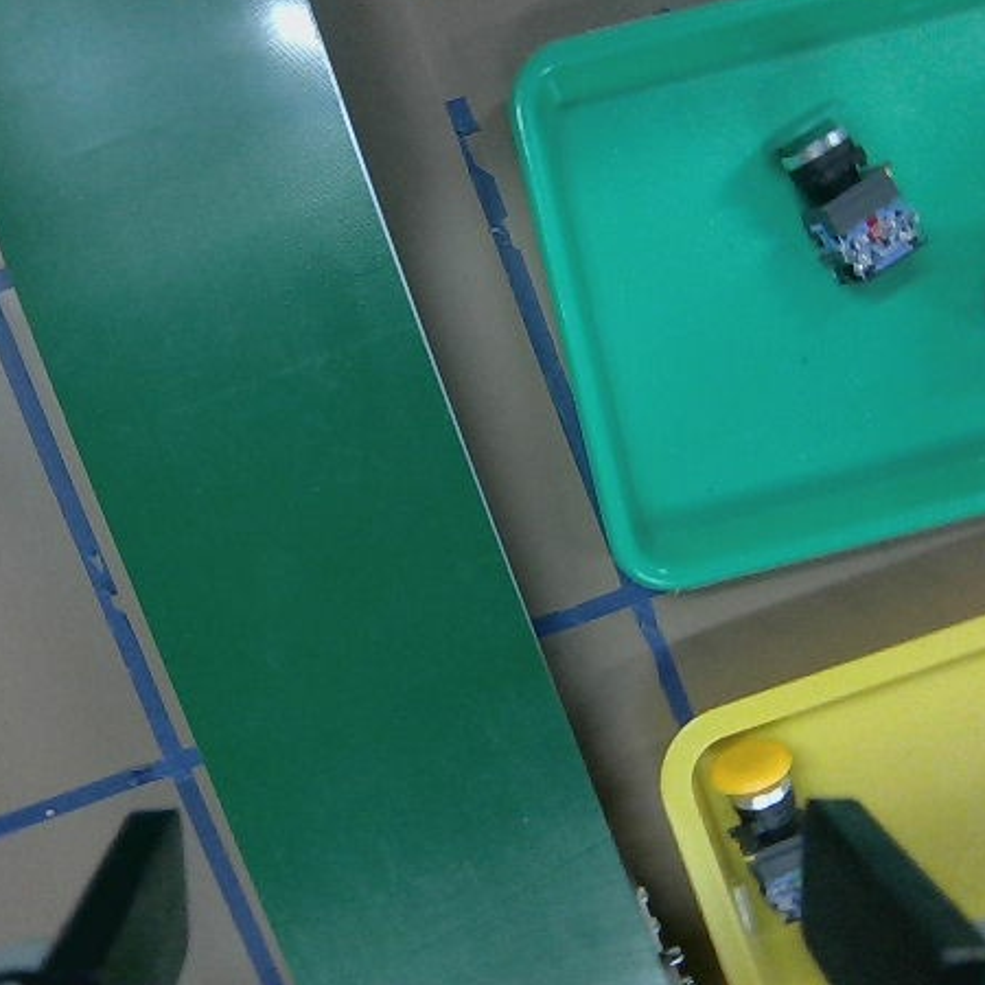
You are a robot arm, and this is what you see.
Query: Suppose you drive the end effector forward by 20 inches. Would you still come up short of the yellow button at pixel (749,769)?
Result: No.
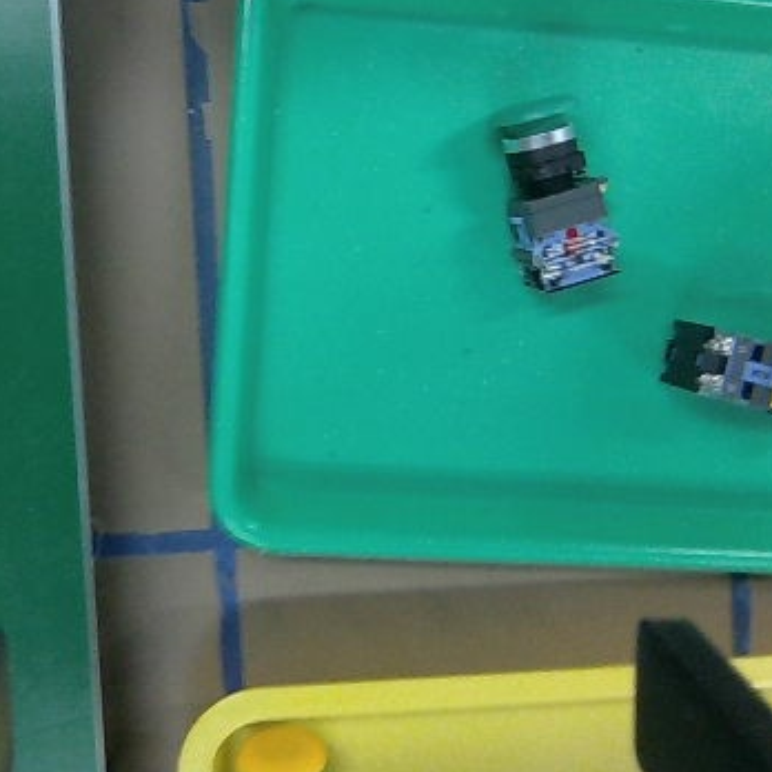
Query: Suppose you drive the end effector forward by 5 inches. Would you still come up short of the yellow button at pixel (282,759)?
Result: Yes.
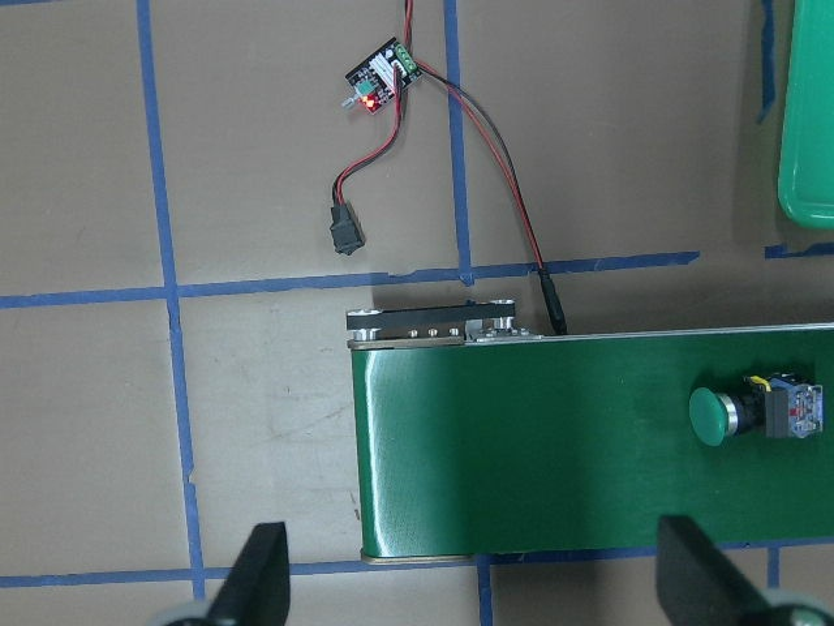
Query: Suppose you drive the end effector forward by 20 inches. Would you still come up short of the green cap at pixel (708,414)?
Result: No.
